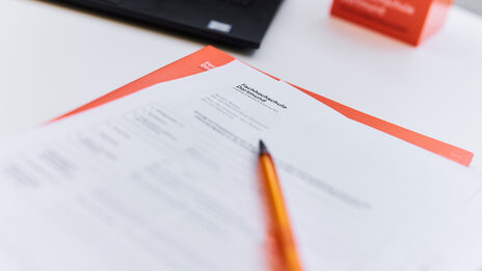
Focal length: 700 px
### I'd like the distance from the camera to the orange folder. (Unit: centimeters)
From the viewpoint of this photo, the orange folder is 47 centimetres away.

